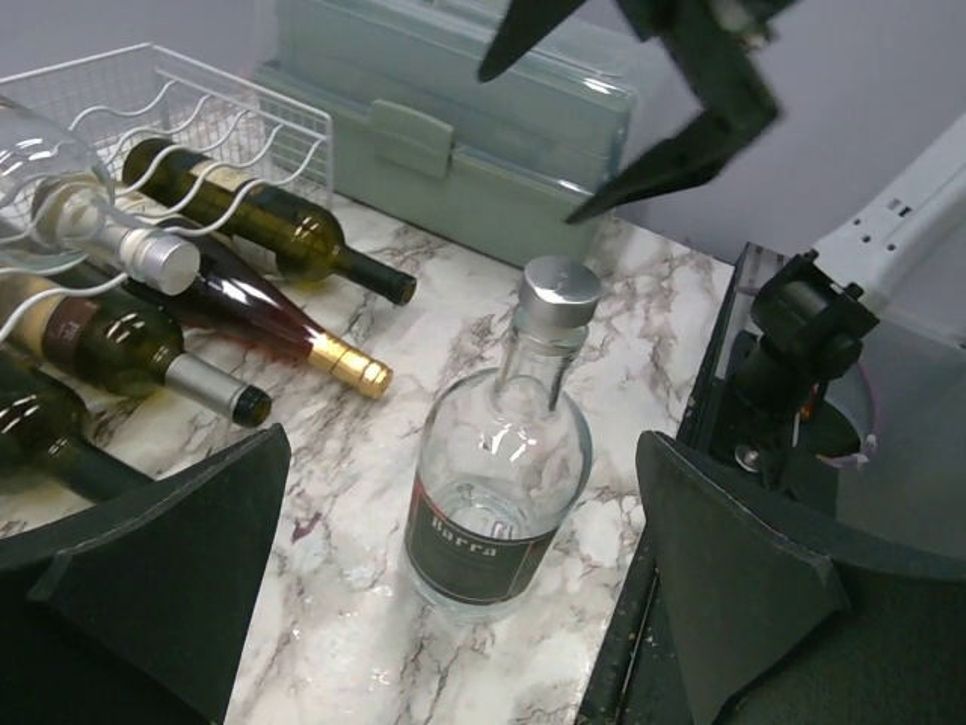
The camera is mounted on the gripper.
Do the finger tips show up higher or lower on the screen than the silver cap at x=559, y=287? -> lower
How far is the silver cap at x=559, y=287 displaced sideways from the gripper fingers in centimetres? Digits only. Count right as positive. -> +3.5
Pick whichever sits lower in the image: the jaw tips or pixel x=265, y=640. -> pixel x=265, y=640
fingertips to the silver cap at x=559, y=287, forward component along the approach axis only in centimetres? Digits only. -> 9.4
